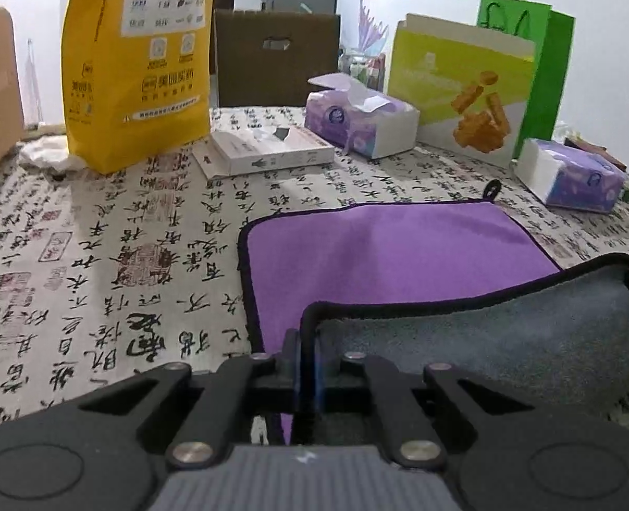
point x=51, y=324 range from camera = 22.2 centimeters
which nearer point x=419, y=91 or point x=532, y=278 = point x=532, y=278
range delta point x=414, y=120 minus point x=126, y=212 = 16.3 centimeters
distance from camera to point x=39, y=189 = 36.7 centimeters
